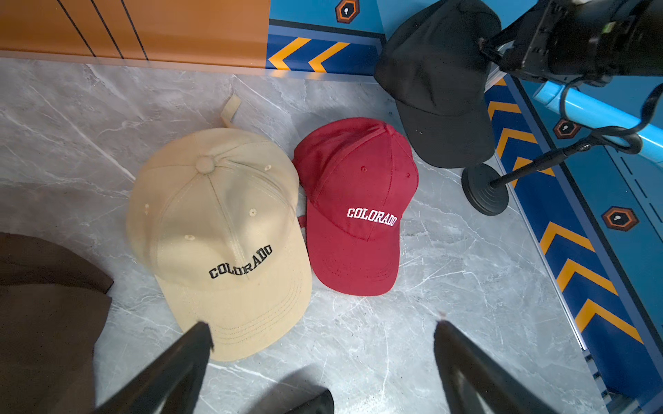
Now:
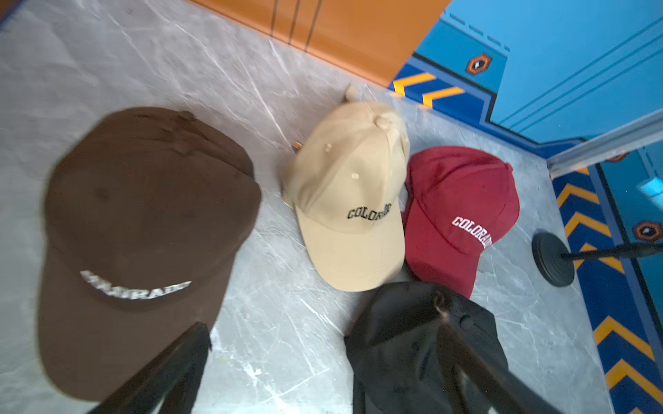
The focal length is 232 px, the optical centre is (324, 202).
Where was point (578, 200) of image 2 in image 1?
[503, 115]
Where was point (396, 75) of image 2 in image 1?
[267, 50]
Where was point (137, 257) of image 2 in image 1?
out of view
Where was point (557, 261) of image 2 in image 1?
[487, 191]
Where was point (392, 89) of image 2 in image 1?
[271, 67]
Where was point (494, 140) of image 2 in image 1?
hidden
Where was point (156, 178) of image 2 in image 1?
out of view
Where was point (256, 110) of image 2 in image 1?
[88, 162]
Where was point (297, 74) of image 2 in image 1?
[137, 94]
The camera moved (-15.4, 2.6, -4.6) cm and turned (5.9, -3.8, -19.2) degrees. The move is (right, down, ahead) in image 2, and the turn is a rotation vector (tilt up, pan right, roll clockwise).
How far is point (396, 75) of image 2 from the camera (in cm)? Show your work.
Same point in image 1: (267, 50)
Lens distortion: small, but non-square pixels can throw off triangulation
Depth by eye: about 51.9 cm
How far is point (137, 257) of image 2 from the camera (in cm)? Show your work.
Same point in image 1: out of view, so can't triangulate
Depth by eye: about 17.6 cm
